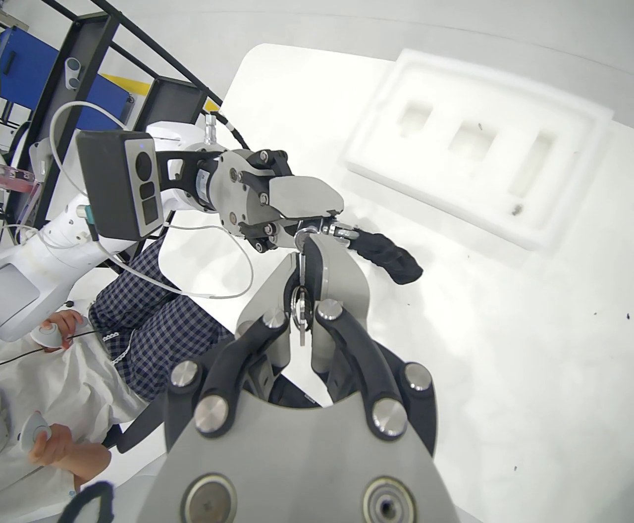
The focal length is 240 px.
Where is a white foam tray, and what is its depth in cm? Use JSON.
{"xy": [498, 149], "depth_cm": 31.9}
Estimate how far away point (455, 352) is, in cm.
34.7
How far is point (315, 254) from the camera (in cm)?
10.9
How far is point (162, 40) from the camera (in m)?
1.66
